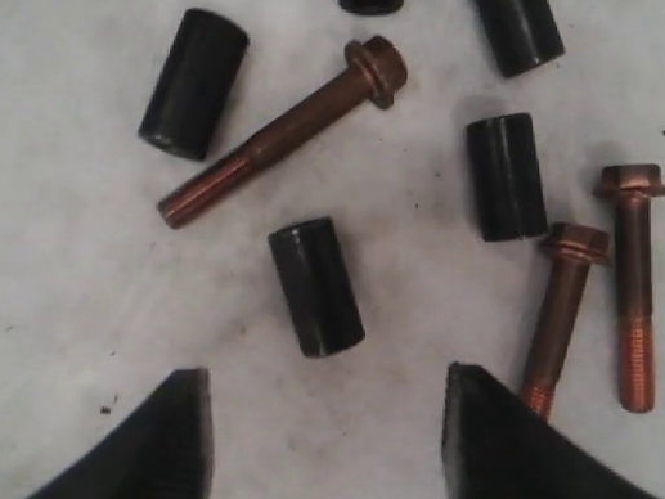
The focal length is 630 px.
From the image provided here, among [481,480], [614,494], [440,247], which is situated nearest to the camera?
[614,494]

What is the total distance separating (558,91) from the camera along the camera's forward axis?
186mm

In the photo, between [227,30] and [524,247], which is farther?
[524,247]

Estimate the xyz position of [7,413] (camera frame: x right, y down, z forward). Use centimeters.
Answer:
(-7.8, 3.9, 15.3)

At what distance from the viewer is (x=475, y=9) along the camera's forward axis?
0.178 metres

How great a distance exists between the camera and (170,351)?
0.162 metres

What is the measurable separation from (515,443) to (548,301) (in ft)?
0.326

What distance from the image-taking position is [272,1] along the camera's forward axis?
0.163 metres

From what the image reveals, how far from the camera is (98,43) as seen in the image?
0.503ft

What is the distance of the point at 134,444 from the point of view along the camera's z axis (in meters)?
0.088

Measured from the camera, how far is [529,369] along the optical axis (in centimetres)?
18.1

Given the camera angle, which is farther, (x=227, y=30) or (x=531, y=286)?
(x=531, y=286)

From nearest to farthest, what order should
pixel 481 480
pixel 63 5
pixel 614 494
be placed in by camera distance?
1. pixel 614 494
2. pixel 481 480
3. pixel 63 5

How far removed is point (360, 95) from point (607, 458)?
0.133 metres

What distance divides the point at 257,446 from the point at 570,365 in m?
0.095

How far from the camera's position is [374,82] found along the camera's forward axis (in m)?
0.162

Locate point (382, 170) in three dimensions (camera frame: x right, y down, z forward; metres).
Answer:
(0.014, -0.022, 0.174)

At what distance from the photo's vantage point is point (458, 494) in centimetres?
11.0

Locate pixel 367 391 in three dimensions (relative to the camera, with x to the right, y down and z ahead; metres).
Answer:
(0.010, 0.039, 0.176)

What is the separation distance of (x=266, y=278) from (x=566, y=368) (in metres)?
0.095

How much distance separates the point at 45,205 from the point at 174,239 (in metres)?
0.031

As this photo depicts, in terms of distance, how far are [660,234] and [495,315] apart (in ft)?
0.195

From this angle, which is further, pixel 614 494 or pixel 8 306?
pixel 8 306
